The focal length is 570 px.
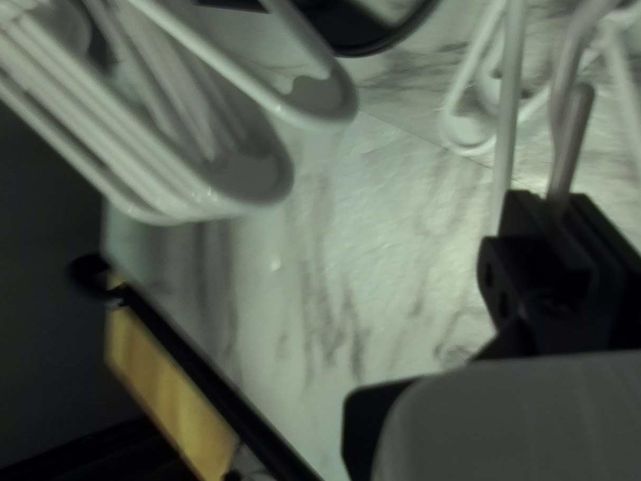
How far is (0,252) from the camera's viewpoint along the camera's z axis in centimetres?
73.5

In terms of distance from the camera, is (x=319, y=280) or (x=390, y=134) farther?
(x=319, y=280)

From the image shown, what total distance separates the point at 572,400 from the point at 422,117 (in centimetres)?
29.9

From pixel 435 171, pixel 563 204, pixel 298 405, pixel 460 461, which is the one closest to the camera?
pixel 460 461

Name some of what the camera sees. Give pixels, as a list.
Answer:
- thin hanger [573,142]

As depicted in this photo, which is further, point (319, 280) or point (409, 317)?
point (319, 280)

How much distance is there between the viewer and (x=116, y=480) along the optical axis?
95.6 cm

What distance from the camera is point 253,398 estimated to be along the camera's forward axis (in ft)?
1.799

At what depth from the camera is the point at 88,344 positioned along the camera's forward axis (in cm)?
88.8

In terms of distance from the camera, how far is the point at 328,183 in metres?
0.426

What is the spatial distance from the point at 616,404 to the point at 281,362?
1.455 feet

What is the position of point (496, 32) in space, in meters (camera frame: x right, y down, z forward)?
(0.095, -0.112, 0.315)

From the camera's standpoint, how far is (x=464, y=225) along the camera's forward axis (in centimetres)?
35.1

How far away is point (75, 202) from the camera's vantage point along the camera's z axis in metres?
0.776

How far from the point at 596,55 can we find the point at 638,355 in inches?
9.12

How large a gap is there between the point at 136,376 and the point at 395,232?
1.614ft

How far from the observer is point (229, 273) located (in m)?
0.539

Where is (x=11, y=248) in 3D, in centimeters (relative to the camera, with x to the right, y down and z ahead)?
(-39.8, 1.1, 74.2)
